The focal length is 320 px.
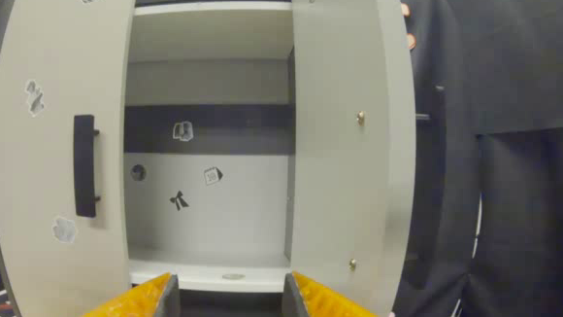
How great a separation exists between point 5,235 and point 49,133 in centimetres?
22.8

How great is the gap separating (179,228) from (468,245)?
1.019 metres

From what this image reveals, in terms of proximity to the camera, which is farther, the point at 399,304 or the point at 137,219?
the point at 399,304

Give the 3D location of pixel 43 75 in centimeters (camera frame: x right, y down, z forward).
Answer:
(-34.8, -14.3, 34.7)

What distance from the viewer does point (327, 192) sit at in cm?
25.8

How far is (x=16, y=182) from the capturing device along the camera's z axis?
348 millimetres

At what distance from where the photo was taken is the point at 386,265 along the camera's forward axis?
0.144m

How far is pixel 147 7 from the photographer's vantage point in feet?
1.237

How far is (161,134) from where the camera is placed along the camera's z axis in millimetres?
671

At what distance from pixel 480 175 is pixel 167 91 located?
1071 mm

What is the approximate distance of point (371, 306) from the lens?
145mm

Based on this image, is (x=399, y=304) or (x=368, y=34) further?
(x=399, y=304)

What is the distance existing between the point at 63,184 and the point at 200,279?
267mm

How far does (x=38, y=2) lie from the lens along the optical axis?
0.342 m

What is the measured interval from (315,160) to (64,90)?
359 mm

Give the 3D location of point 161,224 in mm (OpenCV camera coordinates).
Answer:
(-279, 178, 681)

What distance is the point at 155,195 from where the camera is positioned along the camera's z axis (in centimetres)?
67.8

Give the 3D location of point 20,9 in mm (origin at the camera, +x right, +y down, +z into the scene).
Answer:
(-438, -303, 337)

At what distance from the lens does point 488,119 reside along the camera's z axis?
0.914m

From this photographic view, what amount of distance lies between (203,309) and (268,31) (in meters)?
0.614

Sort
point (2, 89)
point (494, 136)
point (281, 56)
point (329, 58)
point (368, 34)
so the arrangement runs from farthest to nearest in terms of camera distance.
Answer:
point (494, 136)
point (281, 56)
point (2, 89)
point (329, 58)
point (368, 34)

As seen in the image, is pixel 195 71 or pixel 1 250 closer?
pixel 1 250

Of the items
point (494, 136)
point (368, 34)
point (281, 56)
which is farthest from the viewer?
point (494, 136)
